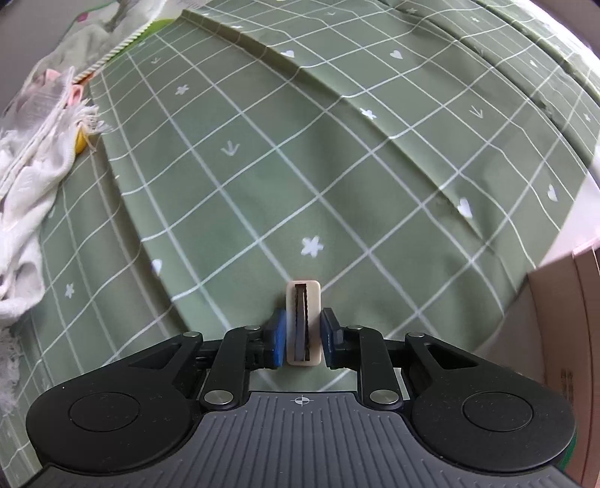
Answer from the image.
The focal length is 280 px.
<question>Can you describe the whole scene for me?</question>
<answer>A black two-jawed gripper has a small, pale object with a dark stripe between its jaws. Below it is a slightly wrinkled green cloth with white grid lines and little star, heart and arrow shapes. Some whitish fabric lies along the left side, and part of a brown cardboard box shows at the right.</answer>
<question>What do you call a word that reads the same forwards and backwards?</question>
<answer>A palindrome</answer>
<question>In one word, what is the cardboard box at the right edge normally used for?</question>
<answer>Storage</answer>
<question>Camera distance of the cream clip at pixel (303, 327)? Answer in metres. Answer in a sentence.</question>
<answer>I'd estimate 0.141 m.</answer>
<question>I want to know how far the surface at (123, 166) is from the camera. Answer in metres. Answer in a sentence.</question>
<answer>I'd estimate 0.203 m.</answer>
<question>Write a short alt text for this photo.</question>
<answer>A black gripper holds a small, pale rectangular object above a patterned green fabric.</answer>
